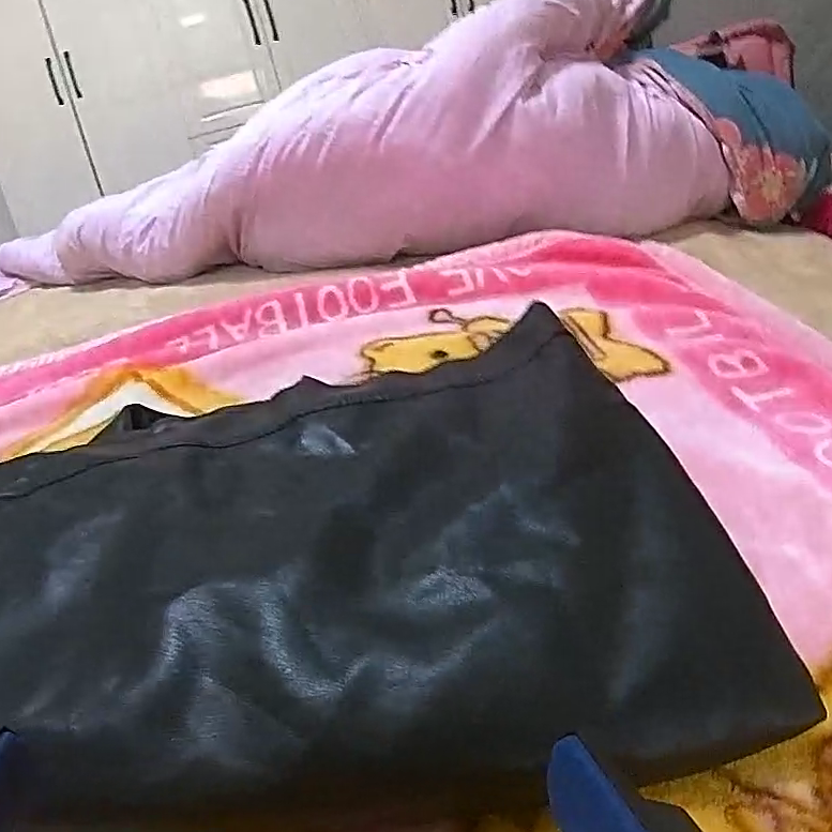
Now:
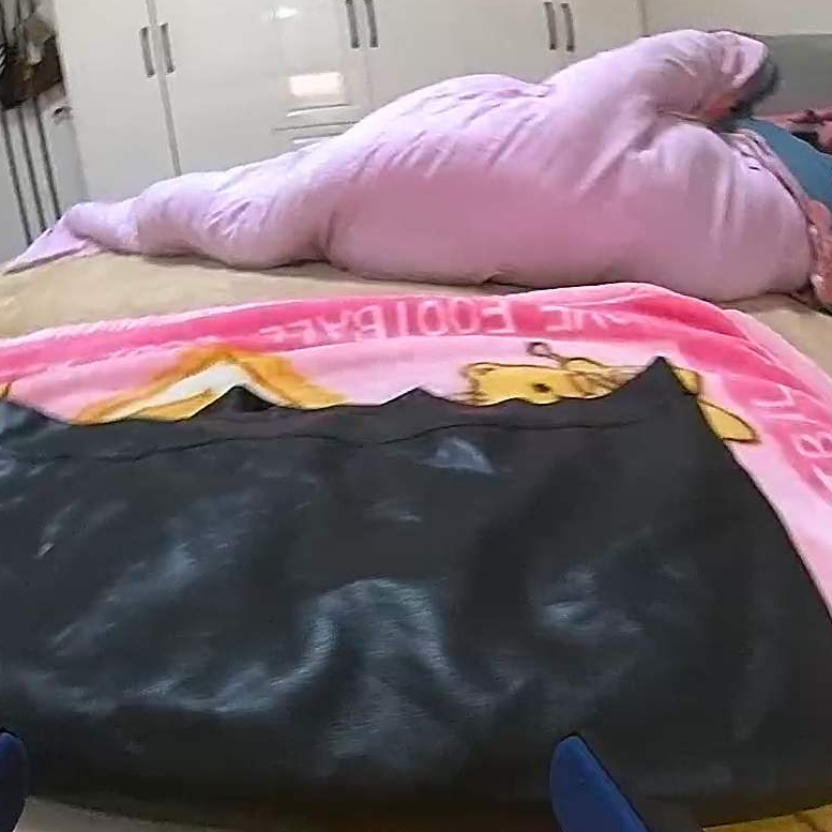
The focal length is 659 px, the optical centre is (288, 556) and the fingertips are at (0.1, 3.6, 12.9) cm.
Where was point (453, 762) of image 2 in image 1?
[292, 758]
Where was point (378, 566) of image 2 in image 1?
[226, 567]
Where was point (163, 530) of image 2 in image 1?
[42, 560]
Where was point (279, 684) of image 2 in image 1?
[129, 695]
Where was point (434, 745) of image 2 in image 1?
[272, 742]
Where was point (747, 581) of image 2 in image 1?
[627, 525]
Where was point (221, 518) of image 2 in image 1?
[91, 541]
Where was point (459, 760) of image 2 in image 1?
[298, 756]
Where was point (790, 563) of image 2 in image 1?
[684, 497]
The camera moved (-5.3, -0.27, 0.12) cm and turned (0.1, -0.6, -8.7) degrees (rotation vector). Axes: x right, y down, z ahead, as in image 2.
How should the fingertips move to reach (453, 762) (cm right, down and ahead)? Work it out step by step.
Match in image 1: (292, 758)
Lens distortion: small
Without the rotation = (292, 758) rotated by (-0.1, 0.6, 8.7) degrees = (268, 758)
Disparity in x = 268 - 453 = -185 px
Pixels from centre = 268 - 288 = -20 px
Depth = (focal length * move right - pixels from centre * move ahead) / disparity = (659 * (-5.3) - (-20) * 0.12) / (-185) = (-3492.7 - (-2.4)) / (-185) = -3490.3 / (-185) = 18.9 cm
Right of the camera ~ 5.0 cm
Down from the camera ~ 6.3 cm
Offset = (right, down, depth) - fingertips = (5.0, 6.3, 18.9) - (0.1, 3.6, 12.9) = (4.9, 2.7, 6.0) cm
Would the fingertips close on that exact spot? no
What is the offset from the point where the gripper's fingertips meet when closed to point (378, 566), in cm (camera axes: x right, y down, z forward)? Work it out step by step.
Match in image 1: (226, 567)
Lens distortion: small
Without the rotation = (226, 567) rotated by (-0.1, 0.6, 8.7) degrees = (232, 559)
Disparity in x = 232 - 378 = -146 px
Pixels from centre = 232 - 288 = -56 px
Depth = (focal length * move right - pixels from centre * move ahead) / disparity = (659 * (-5.3) - (-56) * 0.12) / (-146) = (-3492.7 - (-6.72)) / (-146) = -3485.98 / (-146) = 23.9 cm
Right of the camera = (x - centre x) * depth / focal length = (378 - 288) * 23.9 / 659 = 3.3 cm
Down from the camera = (y - centre y) * depth / focal length = (566 - 556) * 23.9 / 659 = 0.4 cm
Offset = (right, down, depth) - fingertips = (3.3, 0.4, 23.9) - (0.1, 3.6, 12.9) = (3.2, -3.2, 11.0) cm
Would the fingertips close on that exact spot? no
